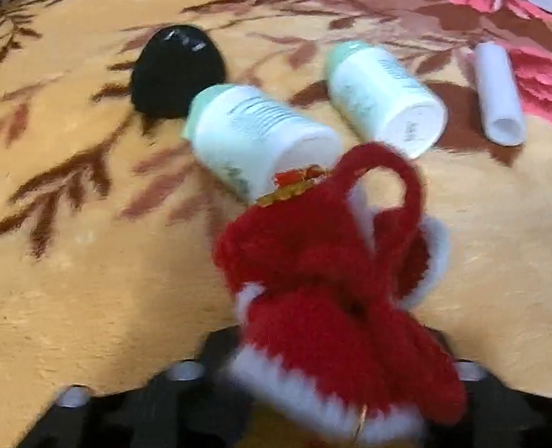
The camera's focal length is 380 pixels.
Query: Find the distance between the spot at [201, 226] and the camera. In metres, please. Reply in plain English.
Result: Measured from the camera, the spot at [201, 226] is 0.164 meters away.
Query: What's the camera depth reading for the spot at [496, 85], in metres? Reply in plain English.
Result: Seen from the camera, the spot at [496, 85] lies at a depth of 0.225 meters.
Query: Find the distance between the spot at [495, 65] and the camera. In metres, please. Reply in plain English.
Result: The spot at [495, 65] has a depth from the camera of 0.239 meters.
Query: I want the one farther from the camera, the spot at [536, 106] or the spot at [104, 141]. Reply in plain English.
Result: In this photo, of the spot at [536, 106] and the spot at [104, 141], the more distant one is the spot at [536, 106].
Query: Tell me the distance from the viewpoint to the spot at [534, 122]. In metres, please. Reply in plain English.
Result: Along the camera's viewing axis, the spot at [534, 122] is 0.240 meters out.
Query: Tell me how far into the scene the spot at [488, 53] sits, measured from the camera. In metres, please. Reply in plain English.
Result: Judging by eye, the spot at [488, 53] is 0.250 meters from the camera.
